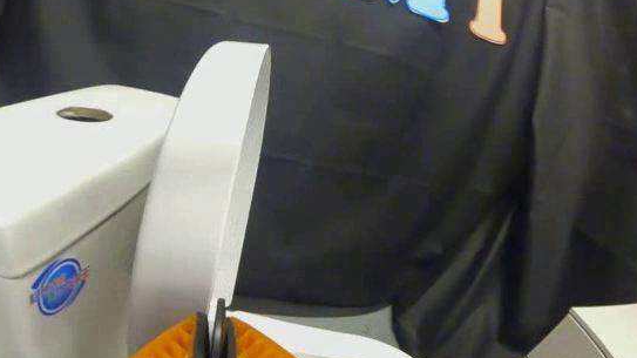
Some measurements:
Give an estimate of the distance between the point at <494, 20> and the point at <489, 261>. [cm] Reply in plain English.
My estimate is 98.5 cm.
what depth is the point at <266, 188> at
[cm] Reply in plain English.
116.3 cm from the camera.
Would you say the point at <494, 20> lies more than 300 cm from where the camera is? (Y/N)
N
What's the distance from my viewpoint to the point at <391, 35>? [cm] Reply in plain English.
Roughly 109.0 cm from the viewpoint.
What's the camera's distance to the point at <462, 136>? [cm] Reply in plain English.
About 126.3 cm.
